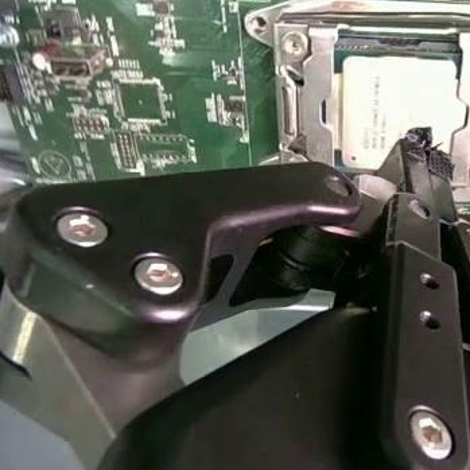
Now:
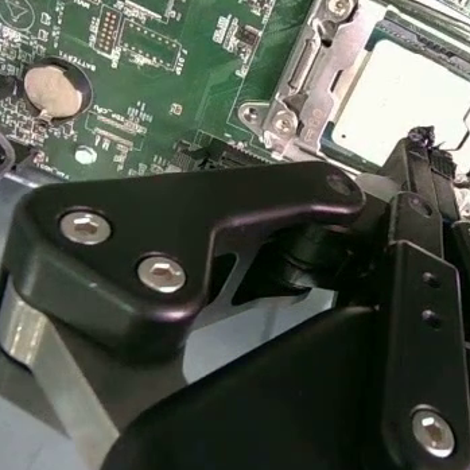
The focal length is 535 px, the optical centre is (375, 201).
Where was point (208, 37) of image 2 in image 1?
[204, 120]
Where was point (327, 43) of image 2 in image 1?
[301, 82]
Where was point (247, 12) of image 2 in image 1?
[225, 86]
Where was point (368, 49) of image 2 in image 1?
[338, 71]
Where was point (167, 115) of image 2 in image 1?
hidden
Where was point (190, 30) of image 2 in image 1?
[187, 121]
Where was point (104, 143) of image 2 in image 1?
hidden
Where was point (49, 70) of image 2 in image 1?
hidden
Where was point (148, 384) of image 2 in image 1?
on the gripper
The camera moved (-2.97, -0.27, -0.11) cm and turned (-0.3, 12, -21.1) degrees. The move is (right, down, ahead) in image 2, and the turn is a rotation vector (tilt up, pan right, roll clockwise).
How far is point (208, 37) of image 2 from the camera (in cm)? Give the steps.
Same point in image 1: (204, 120)
Lens distortion: small
Without the rotation = (204, 120) rotated by (0.3, -12, 21.1) degrees = (119, 27)
Disparity in x = 119 - 208 = -89 px
Pixels from centre = 119 - 375 = -256 px
Depth = (focal length * move right - pixels from centre * move ahead) / disparity = (535 * (-2.97) - (-256) * (-0.11)) / (-89) = (-1588.95 - 28.16) / (-89) = -1617.11 / (-89) = 18.2 cm
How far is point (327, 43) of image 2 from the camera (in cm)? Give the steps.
Same point in image 1: (301, 82)
Lens distortion: small
Without the rotation = (301, 82) rotated by (0.3, -12, 21.1) degrees = (236, 33)
Disparity in x = 236 - 327 = -91 px
Pixels from centre = 236 - 375 = -139 px
Depth = (focal length * move right - pixels from centre * move ahead) / disparity = (535 * (-2.97) - (-139) * (-0.11)) / (-91) = (-1588.95 - 15.29) / (-91) = -1604.24 / (-91) = 17.6 cm
